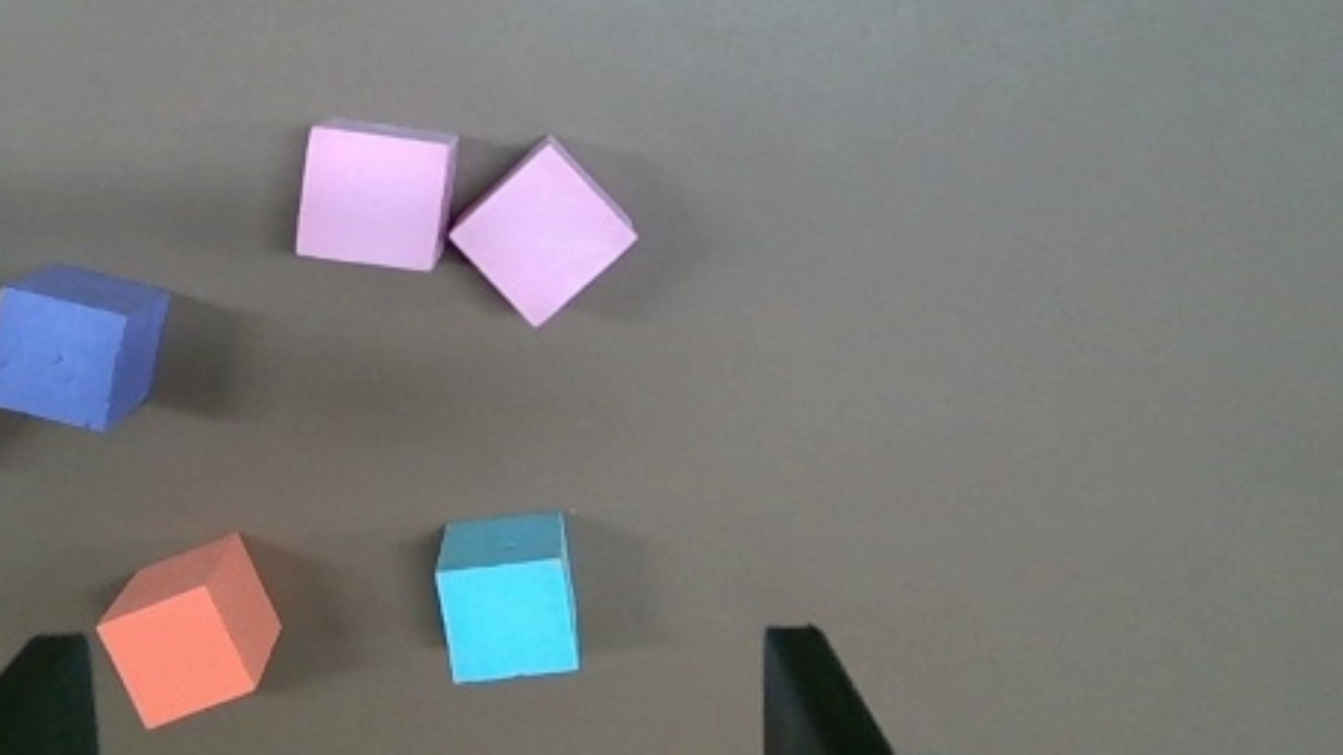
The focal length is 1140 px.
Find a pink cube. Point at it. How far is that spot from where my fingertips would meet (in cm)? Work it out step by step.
Where the fingertips would meet: pixel (431, 644), depth: about 16.4 cm
Pink cube: pixel (548, 227), depth: about 50.9 cm
Ahead = object depth - fingertip depth = 50.9 - 16.4 = 34.5 cm
Right of the fingertips: about 2.9 cm
Down from the fingertips: about -6.1 cm
Distance = sqrt(ahead^2 + right^2 + down^2) = sqrt(34.5^2 + 2.9^2 + (-6.1)^2) = 35.2 cm
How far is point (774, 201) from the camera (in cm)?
56.2
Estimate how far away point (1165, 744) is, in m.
0.601
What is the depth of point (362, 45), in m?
0.558
